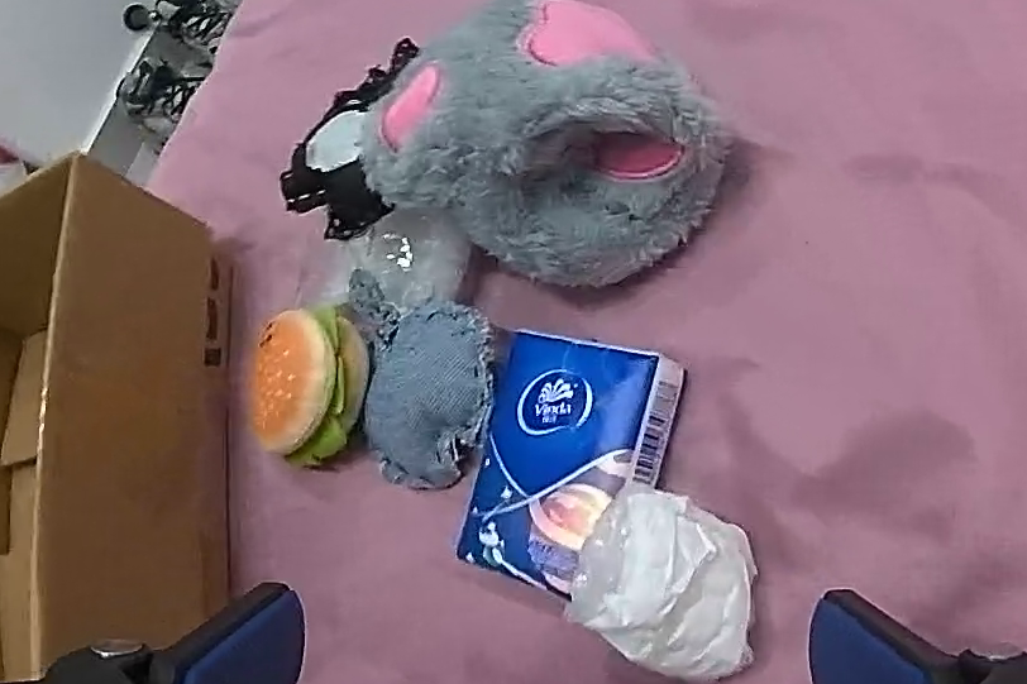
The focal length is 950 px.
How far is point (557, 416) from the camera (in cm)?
25.4
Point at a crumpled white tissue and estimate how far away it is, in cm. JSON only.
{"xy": [667, 589], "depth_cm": 21.2}
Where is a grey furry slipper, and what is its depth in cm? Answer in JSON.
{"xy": [553, 147], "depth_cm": 24.0}
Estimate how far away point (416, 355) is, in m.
0.283
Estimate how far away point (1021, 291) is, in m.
0.210
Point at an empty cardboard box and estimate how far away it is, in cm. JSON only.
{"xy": [47, 425], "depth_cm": 26.2}
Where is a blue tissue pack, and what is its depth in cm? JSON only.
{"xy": [565, 463], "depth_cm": 24.9}
